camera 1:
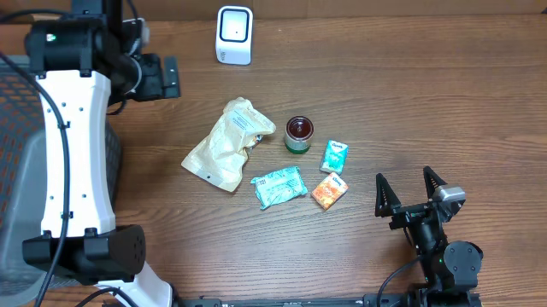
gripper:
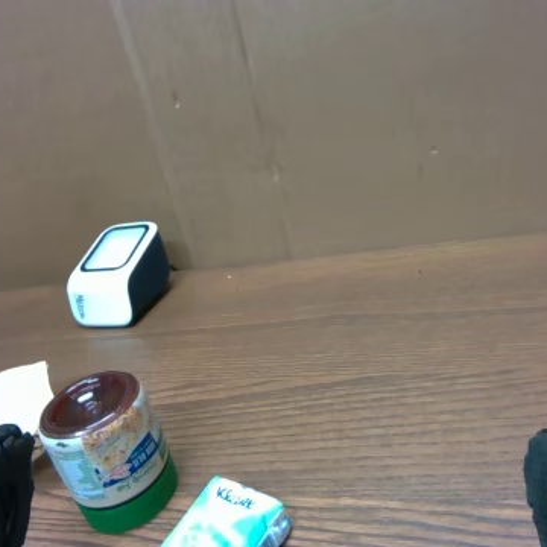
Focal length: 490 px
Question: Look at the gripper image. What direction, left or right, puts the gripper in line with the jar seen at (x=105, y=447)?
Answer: Left.

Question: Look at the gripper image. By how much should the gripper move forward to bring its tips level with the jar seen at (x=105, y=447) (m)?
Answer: 0.149 metres.

